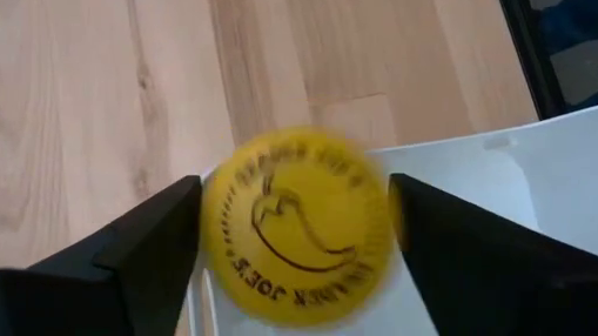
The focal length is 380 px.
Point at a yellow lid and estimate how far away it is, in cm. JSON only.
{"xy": [296, 226], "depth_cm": 9.6}
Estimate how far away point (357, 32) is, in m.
0.23
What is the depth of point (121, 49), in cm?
21.9
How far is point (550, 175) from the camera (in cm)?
18.7
